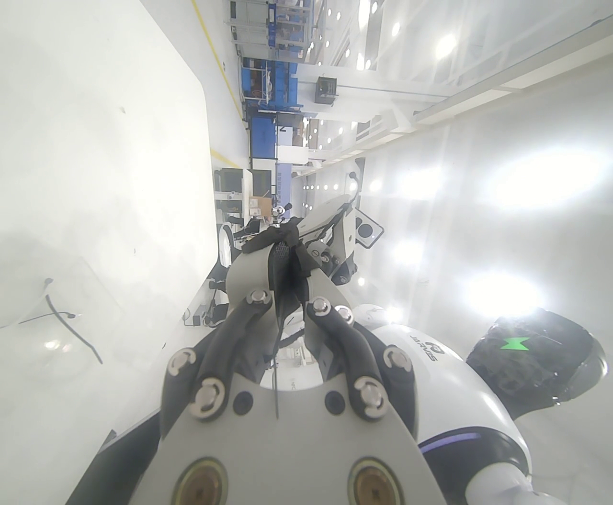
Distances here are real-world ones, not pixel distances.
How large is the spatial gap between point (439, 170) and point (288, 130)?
12.401 ft

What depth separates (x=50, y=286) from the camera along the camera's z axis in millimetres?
210

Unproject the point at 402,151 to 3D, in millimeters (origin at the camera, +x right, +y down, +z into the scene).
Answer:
(2565, -2364, 5065)

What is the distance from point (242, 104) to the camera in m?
4.97

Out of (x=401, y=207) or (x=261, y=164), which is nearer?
(x=401, y=207)

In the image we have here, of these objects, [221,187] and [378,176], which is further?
[378,176]

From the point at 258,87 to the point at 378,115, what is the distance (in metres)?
2.83

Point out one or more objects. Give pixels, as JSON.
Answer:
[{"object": "zip tie", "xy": [276, 389]}]

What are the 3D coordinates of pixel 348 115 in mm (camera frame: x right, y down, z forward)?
(1267, -3166, 5006)

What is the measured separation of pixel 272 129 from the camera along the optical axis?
5.53 m

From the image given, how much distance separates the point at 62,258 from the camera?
223 mm

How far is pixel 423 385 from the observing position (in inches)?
15.00

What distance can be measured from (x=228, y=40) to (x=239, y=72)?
104.4cm

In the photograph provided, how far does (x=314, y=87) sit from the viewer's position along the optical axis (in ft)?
15.13

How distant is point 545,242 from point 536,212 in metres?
0.43

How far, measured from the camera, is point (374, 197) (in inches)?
232.80

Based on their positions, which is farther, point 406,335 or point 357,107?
point 357,107

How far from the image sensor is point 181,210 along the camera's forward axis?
1.677ft
